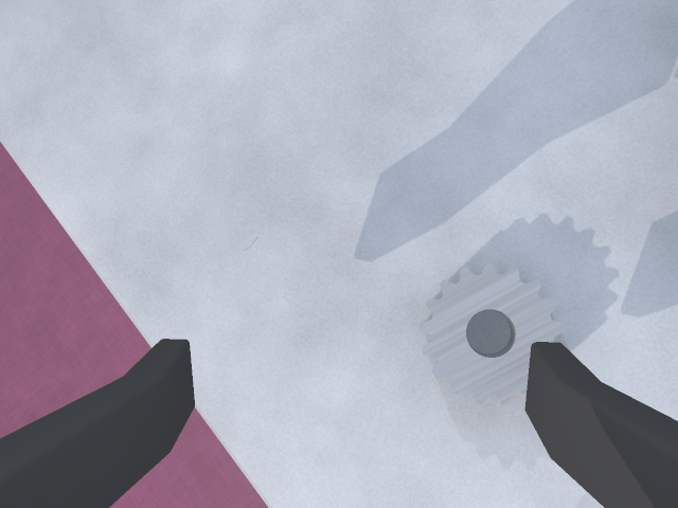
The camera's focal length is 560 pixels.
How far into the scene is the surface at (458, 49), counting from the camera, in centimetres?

About 18.1 centimetres from the camera.

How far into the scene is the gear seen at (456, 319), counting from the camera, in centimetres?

About 15.7 centimetres from the camera.

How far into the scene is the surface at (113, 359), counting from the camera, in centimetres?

About 122.0 centimetres from the camera.

